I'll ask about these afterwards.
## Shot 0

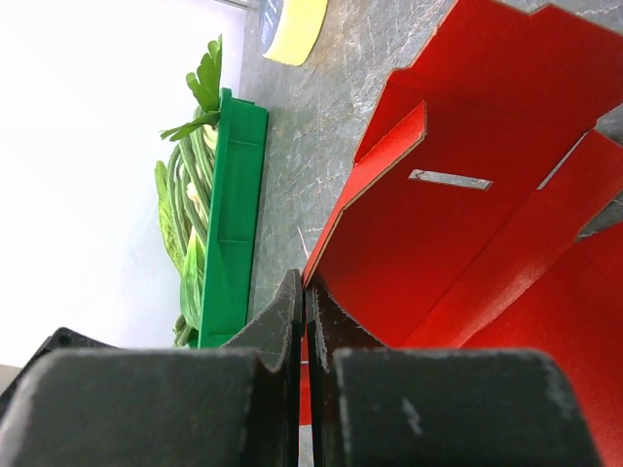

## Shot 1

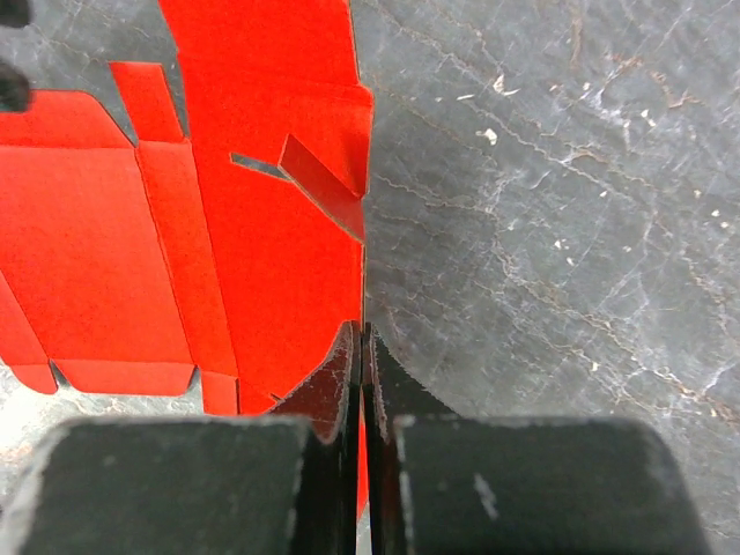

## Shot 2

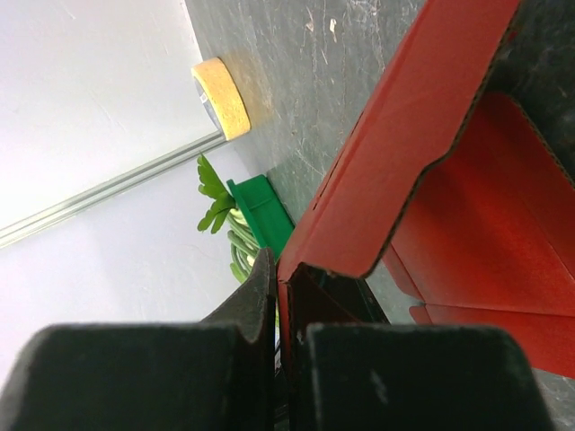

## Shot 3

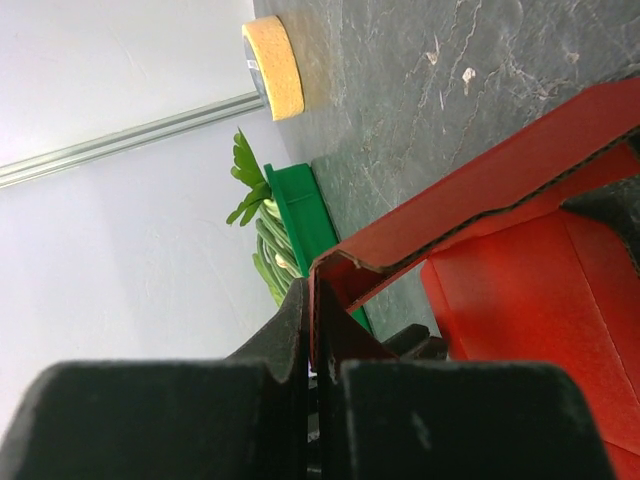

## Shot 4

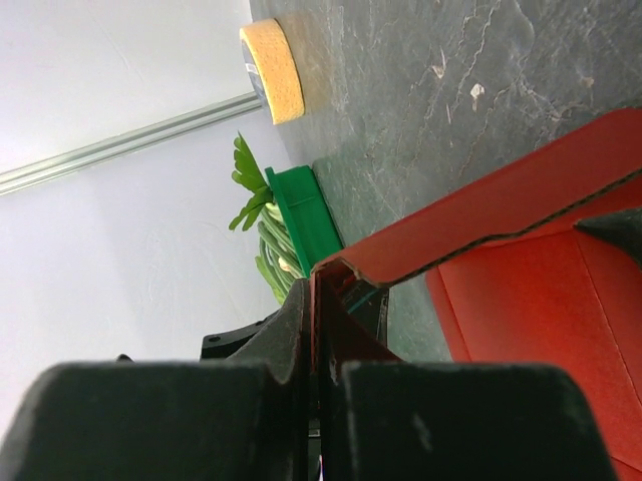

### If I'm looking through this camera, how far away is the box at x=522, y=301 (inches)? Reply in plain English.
Approximately 6.1 inches.

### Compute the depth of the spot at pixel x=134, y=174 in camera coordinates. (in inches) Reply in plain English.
Approximately 31.0 inches.

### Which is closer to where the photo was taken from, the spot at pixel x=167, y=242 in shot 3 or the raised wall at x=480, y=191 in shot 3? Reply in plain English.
The raised wall at x=480, y=191 in shot 3.

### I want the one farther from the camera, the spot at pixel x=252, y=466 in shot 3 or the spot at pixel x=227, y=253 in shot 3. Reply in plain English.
The spot at pixel x=227, y=253 in shot 3 is the more distant one.

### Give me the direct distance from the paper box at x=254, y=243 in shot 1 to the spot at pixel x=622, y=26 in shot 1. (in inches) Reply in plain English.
approx 8.0 inches

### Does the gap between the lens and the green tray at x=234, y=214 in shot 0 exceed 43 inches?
Nope.

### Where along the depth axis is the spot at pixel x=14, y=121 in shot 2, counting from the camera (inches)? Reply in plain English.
Somewhere near 22.4 inches.

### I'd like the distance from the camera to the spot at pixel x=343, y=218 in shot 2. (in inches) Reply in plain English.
About 2.8 inches from the camera.

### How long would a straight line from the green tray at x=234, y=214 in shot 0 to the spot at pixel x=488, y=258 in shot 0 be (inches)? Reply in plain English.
It comes to 14.4 inches.

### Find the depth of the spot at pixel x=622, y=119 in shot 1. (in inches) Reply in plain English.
Its depth is about 8.7 inches.

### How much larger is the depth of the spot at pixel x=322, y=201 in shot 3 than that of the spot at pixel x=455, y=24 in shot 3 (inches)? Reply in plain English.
Something like 15.7 inches.

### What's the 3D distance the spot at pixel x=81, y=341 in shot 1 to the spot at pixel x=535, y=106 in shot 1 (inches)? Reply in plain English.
They're about 10.3 inches apart.

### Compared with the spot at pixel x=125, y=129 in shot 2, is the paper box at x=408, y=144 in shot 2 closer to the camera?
Yep.

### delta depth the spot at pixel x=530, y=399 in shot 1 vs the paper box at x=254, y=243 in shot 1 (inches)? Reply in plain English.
Just about 1.9 inches.

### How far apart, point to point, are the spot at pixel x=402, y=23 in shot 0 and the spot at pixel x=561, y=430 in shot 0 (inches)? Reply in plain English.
About 10.0 inches apart.

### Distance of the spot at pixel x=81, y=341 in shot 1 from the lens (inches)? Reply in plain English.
Somewhere near 9.3 inches.

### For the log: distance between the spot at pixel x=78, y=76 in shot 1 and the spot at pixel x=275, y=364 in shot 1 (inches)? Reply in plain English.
roughly 7.3 inches

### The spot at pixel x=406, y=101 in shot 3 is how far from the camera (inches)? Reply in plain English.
Maybe 7.7 inches.

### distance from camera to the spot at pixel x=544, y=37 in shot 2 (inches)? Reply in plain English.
Depth: 3.2 inches.

